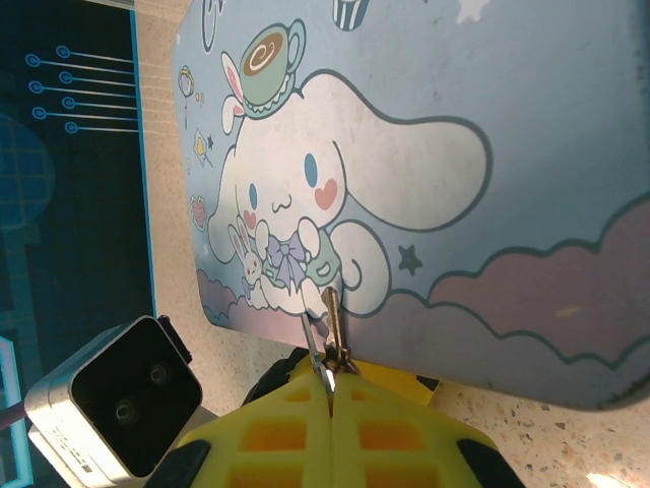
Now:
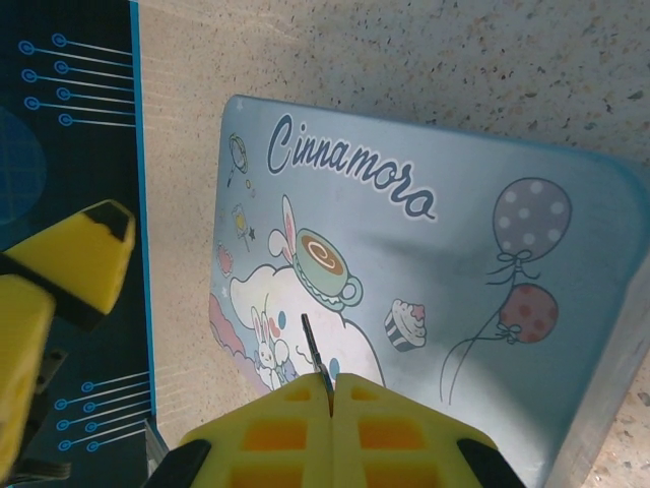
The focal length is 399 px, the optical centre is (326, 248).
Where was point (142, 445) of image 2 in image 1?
hidden
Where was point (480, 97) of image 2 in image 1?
hidden
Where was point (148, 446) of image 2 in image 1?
hidden
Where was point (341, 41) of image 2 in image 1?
hidden
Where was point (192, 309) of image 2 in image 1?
[187, 308]
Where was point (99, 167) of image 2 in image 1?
[104, 171]
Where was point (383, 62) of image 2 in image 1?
hidden
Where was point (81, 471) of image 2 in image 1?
hidden
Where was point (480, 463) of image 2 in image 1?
on the gripper
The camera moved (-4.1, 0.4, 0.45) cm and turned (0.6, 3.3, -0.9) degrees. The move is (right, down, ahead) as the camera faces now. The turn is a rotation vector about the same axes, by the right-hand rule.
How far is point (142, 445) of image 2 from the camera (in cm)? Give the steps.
Match in image 1: hidden, so can't triangulate
Depth: about 72.2 cm
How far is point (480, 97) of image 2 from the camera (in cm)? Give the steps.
Match in image 1: hidden, so can't triangulate
Depth: about 16.6 cm
